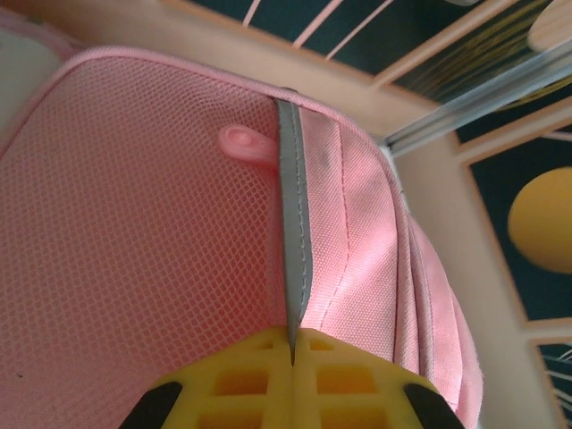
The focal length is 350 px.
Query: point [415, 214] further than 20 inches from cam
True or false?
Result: true
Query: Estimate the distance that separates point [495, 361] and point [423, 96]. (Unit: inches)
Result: 20.5
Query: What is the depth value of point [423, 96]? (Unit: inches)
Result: 24.0
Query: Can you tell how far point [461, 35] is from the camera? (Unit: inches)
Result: 17.8
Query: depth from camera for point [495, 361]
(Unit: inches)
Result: 26.7
